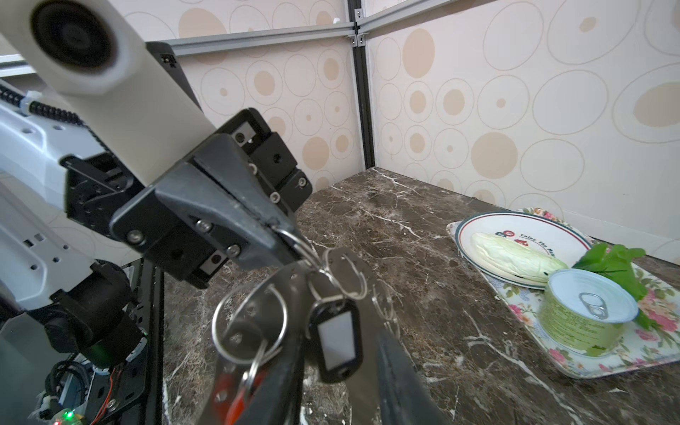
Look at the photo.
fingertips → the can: 13.0 inches
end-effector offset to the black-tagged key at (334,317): 0.0 inches left, 0.5 inches up, 0.1 inches forward
